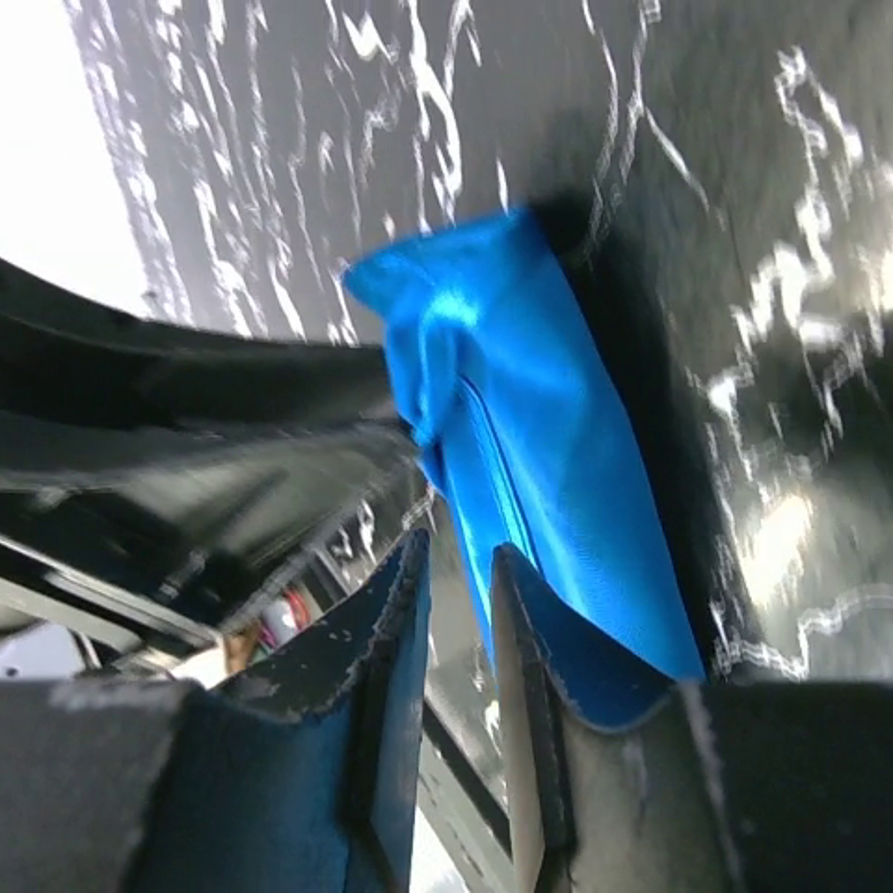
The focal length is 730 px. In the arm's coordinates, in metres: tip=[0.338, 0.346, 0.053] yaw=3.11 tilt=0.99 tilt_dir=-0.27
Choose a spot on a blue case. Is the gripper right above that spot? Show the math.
Blue case: at (510, 404)
Where the gripper would land: (536, 508)
Offset right in the image ≈ -0.010 m
Offset up in the image ≈ 0.022 m
Image right, in the arm's axes = (cos(yaw), sin(yaw)) = (cos(3.11), sin(3.11)) = (-1.000, 0.032)
Image up, in the arm's axes = (-sin(yaw), cos(yaw)) = (-0.032, -1.000)
Move = offset right * image right + offset up * image up = -0.010 * (-1.000, 0.032) + 0.022 * (-0.032, -1.000) = (0.009, -0.022) m
New position = tip + move = (0.338, 0.346) + (0.009, -0.022) = (0.347, 0.324) m
Distance to move = sqrt(0.009^2 + (-0.022)^2) = 0.024 m
Lined up (within 0.02 m)? 0.024 >= 0.02, so no
